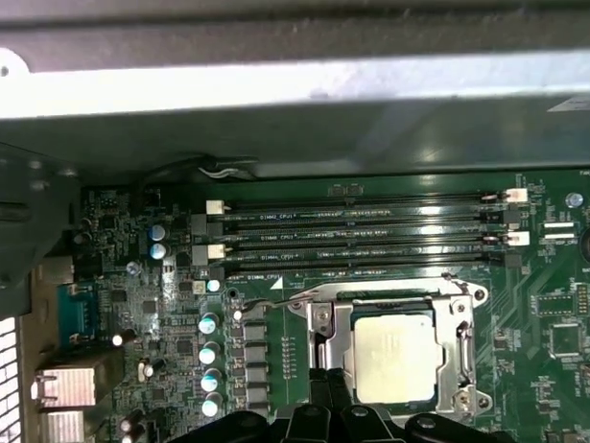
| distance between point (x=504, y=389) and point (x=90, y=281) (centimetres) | 22.0 |
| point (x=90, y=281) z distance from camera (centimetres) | 19.2 |
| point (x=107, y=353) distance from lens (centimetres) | 18.1 |
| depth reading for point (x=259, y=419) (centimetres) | 9.7 |
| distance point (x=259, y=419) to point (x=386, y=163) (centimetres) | 11.8 |
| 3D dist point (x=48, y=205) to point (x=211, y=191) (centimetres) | 7.4 |
